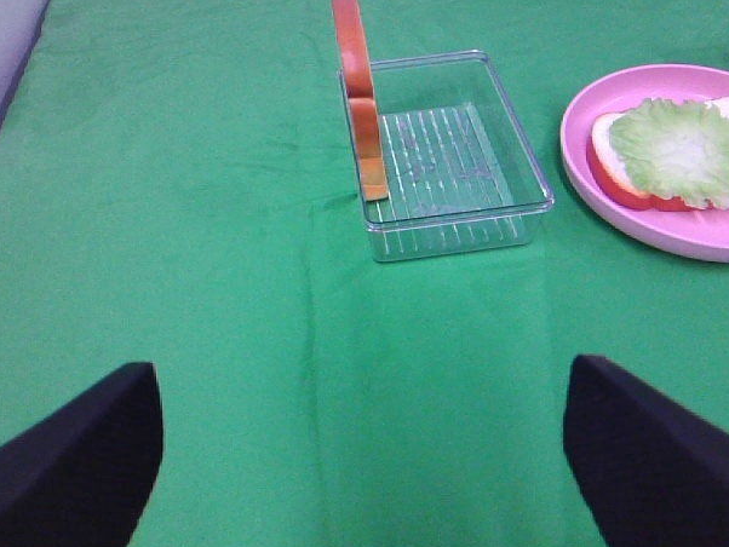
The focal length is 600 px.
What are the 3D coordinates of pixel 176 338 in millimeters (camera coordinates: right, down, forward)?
(-130, 45, 416)

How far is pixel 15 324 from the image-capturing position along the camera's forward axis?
1.406 ft

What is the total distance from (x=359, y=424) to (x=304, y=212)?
18.3 cm

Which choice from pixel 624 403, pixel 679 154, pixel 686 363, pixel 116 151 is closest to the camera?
pixel 624 403

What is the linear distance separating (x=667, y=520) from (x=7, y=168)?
57.9cm

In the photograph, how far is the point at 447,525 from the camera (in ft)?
1.110

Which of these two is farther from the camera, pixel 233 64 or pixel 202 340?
pixel 233 64

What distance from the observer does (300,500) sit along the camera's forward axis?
35.0 cm

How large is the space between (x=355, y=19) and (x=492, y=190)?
0.172 m

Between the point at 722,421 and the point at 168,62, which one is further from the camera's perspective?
the point at 168,62

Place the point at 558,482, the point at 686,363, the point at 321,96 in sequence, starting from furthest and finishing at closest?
the point at 321,96
the point at 686,363
the point at 558,482

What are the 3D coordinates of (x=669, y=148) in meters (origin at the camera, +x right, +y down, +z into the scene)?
(0.236, -0.098, 0.465)

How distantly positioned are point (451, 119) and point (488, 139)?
1.70 inches

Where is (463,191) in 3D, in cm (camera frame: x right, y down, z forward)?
(8.1, -6.7, 48.6)

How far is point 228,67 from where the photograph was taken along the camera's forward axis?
60.4 centimetres

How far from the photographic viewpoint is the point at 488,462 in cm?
35.7

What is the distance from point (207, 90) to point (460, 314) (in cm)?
34.7

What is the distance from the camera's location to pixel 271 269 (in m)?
0.448

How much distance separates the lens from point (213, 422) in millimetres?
378

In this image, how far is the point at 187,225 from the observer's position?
0.477 meters

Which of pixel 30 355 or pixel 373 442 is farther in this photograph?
pixel 30 355

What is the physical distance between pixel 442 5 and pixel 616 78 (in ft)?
0.761

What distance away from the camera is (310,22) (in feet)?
2.127
